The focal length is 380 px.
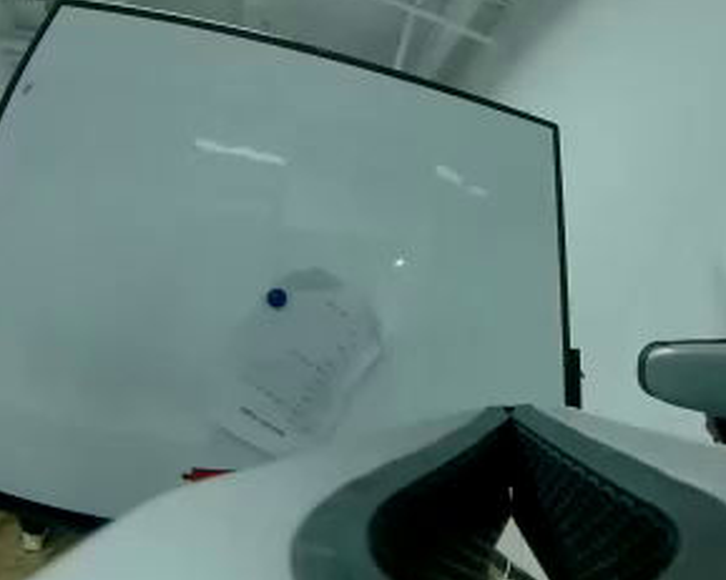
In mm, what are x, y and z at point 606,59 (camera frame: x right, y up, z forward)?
(960, 968, 1157)

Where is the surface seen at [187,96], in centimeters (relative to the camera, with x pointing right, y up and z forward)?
(-34.7, 33.9, 67.0)

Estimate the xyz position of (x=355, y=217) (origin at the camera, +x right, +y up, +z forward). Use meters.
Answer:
(-0.017, 0.133, 0.707)

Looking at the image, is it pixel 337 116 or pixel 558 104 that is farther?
pixel 558 104

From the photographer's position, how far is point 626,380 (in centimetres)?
102.9

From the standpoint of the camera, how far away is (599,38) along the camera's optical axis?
47.22 inches

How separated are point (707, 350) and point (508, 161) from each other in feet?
2.552

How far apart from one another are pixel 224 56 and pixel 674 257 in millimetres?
1283

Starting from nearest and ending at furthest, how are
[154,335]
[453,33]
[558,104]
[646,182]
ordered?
[154,335], [646,182], [558,104], [453,33]

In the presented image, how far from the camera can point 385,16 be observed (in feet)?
8.188

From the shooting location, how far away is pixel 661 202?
3.022 ft

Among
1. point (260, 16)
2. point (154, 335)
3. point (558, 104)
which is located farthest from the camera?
point (260, 16)

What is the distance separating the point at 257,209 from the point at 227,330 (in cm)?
20.6

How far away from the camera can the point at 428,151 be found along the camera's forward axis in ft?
2.462

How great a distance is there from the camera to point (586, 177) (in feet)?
4.152

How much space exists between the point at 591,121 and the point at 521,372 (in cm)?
116.7

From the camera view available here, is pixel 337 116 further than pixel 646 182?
No

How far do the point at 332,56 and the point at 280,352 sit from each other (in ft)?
1.940

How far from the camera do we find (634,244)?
40.54 inches

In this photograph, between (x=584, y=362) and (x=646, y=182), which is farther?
(x=584, y=362)

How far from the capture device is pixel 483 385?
2.343 feet

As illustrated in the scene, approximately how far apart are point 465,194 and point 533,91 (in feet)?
4.534

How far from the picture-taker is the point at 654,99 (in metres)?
0.934
